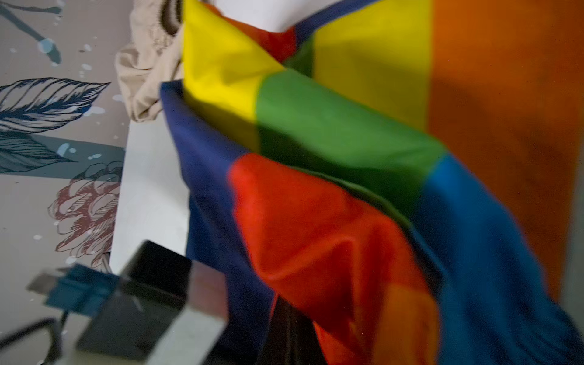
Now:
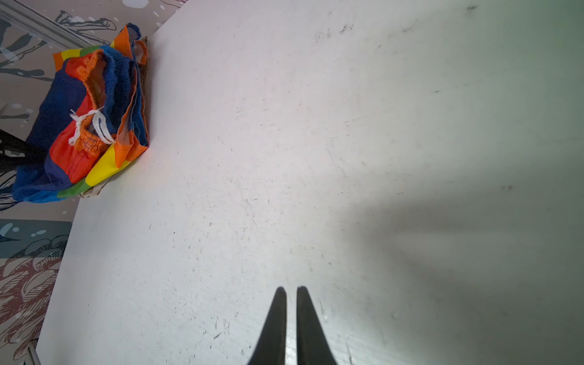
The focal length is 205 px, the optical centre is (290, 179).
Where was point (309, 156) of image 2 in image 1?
out of view
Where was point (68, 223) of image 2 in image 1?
[121, 148]
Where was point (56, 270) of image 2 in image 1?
[116, 195]
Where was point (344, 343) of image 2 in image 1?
out of view
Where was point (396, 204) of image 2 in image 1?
out of view
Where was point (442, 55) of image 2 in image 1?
out of view
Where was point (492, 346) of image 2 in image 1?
out of view
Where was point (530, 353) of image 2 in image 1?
out of view
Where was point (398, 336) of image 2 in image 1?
out of view
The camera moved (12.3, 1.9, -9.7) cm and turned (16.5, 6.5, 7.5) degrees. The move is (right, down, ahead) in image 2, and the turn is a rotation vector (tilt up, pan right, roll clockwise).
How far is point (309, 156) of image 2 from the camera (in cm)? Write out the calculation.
In image 1: out of view, so can't triangulate
Depth ≈ 17.0 cm
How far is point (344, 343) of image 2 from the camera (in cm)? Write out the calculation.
In image 1: out of view, so can't triangulate
Depth ≈ 12.5 cm
